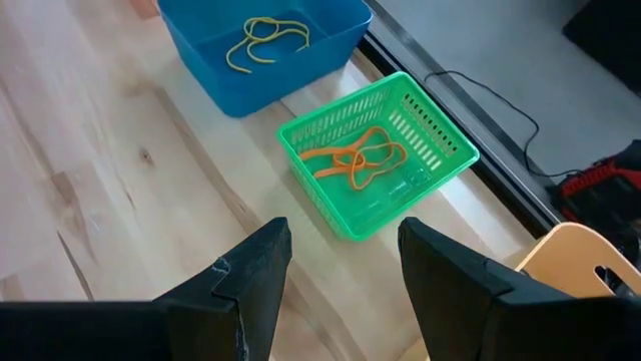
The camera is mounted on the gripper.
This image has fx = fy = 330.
What left-right and up-down translation of the end effector aligns it with the green basket at (x=393, y=105), leaving depth alone? Answer in a sentence.
Go 6.7 cm right and 0.6 cm up.
How far is it, along the gripper's heading, from the fingertips to the green basket at (x=393, y=105)? Tell me briefly.
24.9 cm more.
gripper-frame offset to the blue basket at (x=205, y=21)? Tell me briefly.
Approximately 13.3 cm left, 9.0 cm up and 29.1 cm forward.
